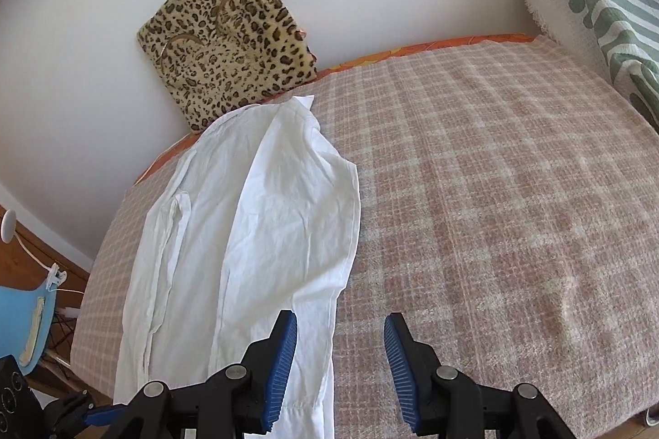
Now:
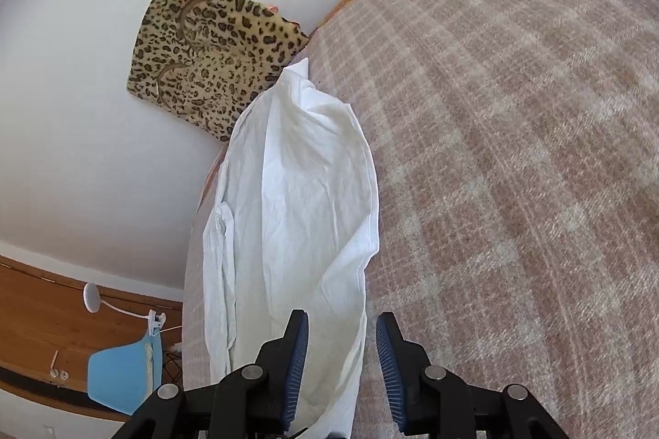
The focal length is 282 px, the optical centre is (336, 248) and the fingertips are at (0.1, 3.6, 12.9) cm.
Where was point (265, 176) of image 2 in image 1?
[246, 188]
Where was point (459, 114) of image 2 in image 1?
[436, 208]
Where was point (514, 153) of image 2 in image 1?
[467, 250]
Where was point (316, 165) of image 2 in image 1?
[299, 198]
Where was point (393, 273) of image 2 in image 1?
[352, 307]
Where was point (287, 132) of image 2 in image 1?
[284, 159]
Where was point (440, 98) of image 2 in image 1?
[425, 190]
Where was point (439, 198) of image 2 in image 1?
[403, 263]
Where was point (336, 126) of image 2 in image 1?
[334, 176]
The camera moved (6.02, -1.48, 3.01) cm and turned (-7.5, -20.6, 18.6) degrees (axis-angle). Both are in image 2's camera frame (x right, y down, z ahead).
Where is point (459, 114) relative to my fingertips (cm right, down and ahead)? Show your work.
Same point in image 1: (436, 208)
Lens distortion: too large to triangulate
Depth ≈ 14.5 cm
Right of the camera ≈ 7.5 cm
Down from the camera ≈ -8.2 cm
From the fingertips = (right, down, depth) − fingertips = (7.5, -8.2, 14.5) − (0.1, 3.6, 12.9) = (7.4, -11.8, 1.6) cm
Between the fingers? no
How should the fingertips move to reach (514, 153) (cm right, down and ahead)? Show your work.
Same point in image 1: (467, 250)
Lens distortion: too large to triangulate
Depth ≈ 11.6 cm
Right of the camera ≈ 9.0 cm
Down from the camera ≈ -4.8 cm
From the fingertips = (right, down, depth) − fingertips = (9.0, -4.8, 11.6) − (0.1, 3.6, 12.9) = (8.9, -8.4, -1.3) cm
Between the fingers? no
